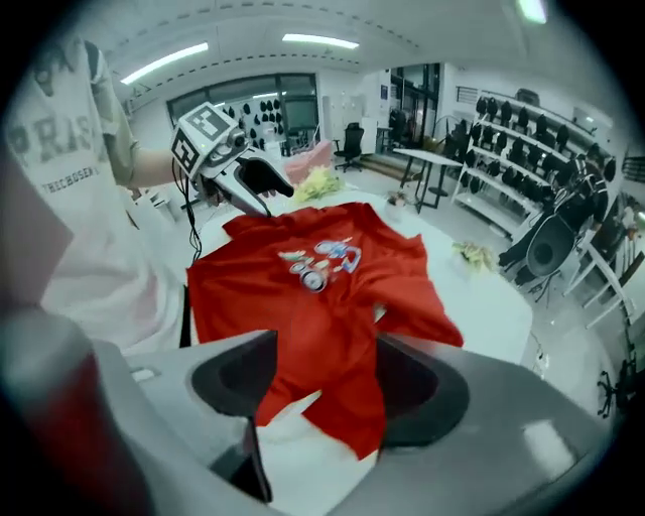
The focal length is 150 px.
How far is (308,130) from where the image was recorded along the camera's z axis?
3.413 m

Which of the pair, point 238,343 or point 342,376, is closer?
point 238,343

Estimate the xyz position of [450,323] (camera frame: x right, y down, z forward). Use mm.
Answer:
(177, 89, 162)

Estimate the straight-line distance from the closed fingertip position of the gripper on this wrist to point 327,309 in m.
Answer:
0.115

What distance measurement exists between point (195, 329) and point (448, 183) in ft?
12.820

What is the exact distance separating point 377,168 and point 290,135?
2.403 m

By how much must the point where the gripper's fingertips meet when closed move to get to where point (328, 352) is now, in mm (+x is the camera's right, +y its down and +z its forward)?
(15, 68, 71)

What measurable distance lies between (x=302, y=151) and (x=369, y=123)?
1.973m

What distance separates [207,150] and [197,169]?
3.3 cm

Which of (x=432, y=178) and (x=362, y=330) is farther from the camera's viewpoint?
(x=432, y=178)

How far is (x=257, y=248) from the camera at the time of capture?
32.9cm

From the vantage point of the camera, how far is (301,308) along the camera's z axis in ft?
0.733

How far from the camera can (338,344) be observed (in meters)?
0.184

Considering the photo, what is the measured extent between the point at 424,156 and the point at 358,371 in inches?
89.83

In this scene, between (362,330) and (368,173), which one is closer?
(362,330)

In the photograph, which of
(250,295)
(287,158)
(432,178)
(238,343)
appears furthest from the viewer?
(287,158)

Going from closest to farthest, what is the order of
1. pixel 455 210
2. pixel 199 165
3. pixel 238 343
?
pixel 238 343, pixel 199 165, pixel 455 210

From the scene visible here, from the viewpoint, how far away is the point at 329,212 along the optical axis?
1.210 ft

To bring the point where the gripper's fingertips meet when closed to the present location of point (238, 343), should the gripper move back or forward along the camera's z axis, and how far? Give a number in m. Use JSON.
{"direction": "back", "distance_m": 0.040}

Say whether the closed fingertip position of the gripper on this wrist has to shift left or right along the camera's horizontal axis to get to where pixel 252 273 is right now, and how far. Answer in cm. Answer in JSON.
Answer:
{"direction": "left", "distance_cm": 12.9}

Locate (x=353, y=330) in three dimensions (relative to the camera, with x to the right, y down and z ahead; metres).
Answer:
(0.042, 0.096, 0.191)

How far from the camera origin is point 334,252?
29.4 cm

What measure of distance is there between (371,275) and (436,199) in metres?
2.471

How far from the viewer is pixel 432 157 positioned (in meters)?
1.477

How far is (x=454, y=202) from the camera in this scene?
2.108 meters

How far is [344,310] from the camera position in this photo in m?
0.208

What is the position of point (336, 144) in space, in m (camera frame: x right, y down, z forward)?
(0.359, -2.839, 3.280)
